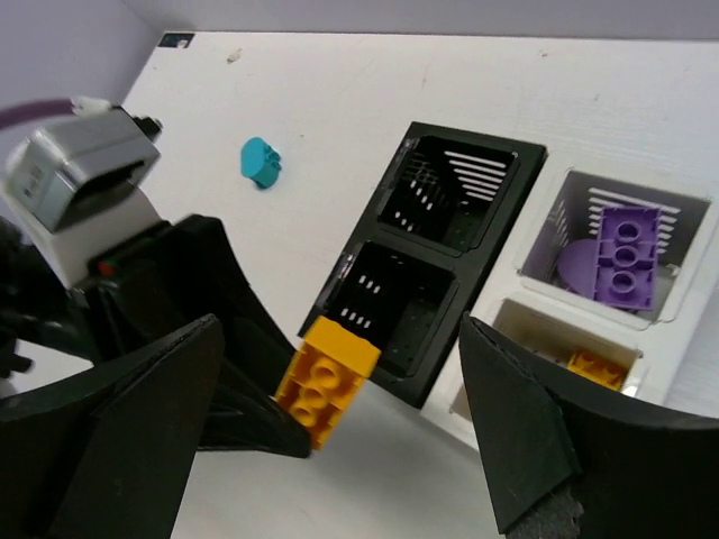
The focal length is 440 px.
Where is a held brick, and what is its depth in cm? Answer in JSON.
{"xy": [326, 380], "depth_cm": 19.8}
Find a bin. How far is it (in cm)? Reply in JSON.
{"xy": [433, 258], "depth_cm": 29.2}
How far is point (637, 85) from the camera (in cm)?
40.2
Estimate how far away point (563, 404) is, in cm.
7.8
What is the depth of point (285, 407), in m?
0.214
